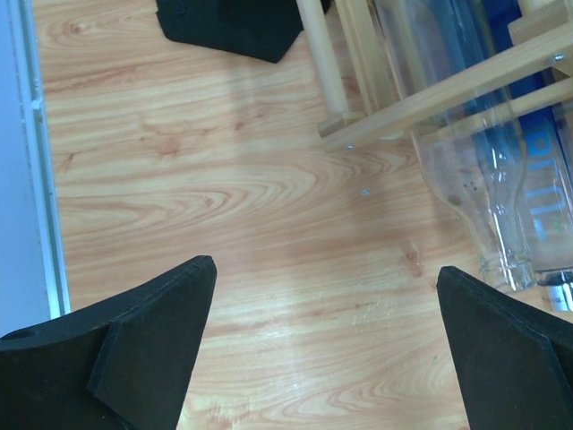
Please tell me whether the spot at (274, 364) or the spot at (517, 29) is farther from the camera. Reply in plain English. Looks like the spot at (274, 364).
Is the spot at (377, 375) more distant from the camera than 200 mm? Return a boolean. True
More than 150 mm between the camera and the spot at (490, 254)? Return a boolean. True
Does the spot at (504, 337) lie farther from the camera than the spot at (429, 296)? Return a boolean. False
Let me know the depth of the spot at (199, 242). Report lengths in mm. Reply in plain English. I'd estimate 371 mm.
